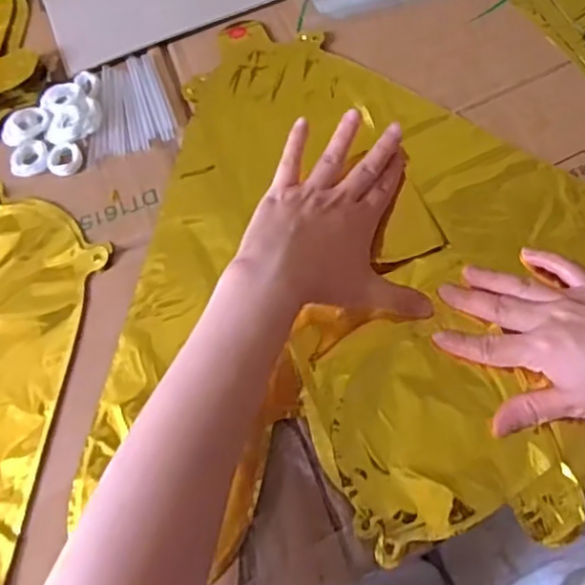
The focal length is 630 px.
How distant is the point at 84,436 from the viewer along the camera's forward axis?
445 millimetres

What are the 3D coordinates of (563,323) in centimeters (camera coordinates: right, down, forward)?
(16.7, 1.8, 37.9)

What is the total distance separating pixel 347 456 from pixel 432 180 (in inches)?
7.54

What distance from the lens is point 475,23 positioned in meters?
0.489

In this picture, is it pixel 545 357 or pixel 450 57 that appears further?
pixel 450 57

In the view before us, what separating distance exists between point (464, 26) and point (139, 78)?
0.275 m

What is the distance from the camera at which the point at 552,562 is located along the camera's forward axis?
525mm

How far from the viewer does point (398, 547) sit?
0.395m

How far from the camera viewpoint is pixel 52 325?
469 millimetres

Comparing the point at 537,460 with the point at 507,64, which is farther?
the point at 507,64

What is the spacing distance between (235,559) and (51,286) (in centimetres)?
21.2

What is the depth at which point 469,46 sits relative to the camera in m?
0.483

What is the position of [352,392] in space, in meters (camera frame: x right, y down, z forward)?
(0.042, 0.057, 0.421)

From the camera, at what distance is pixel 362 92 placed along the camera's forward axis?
1.589 ft

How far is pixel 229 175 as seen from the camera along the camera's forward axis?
1.593ft

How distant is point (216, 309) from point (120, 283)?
12.7 centimetres

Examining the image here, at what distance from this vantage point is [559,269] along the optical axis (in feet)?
1.338

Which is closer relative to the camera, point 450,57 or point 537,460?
point 537,460

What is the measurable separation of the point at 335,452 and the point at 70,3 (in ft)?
1.487

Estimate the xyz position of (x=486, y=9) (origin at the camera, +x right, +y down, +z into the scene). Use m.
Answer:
(0.168, -0.247, 0.494)

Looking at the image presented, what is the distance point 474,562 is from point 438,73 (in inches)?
16.36
